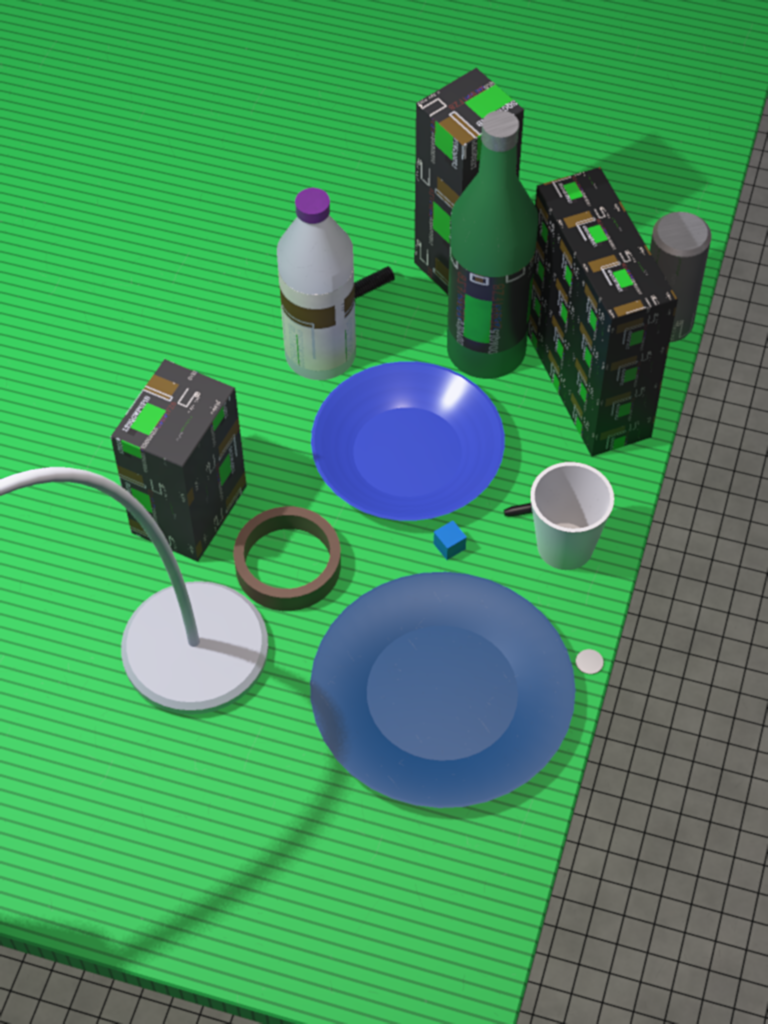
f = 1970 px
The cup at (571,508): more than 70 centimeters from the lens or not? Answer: yes
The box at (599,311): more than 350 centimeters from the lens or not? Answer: no
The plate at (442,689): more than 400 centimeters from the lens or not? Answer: no
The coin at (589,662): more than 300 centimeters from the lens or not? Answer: no
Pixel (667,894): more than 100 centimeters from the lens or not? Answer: yes
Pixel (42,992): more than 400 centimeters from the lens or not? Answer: no
